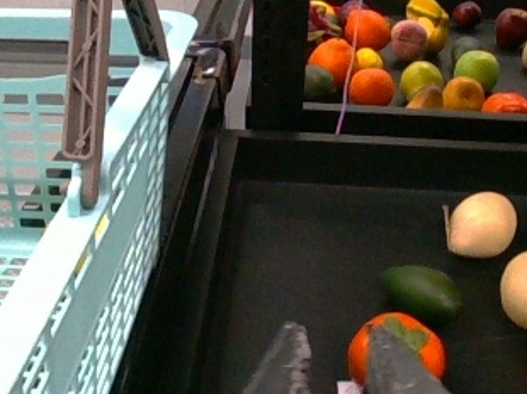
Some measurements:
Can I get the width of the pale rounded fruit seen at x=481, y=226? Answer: roughly 3.1 in
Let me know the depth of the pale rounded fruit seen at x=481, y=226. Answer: Depth: 31.4 in.
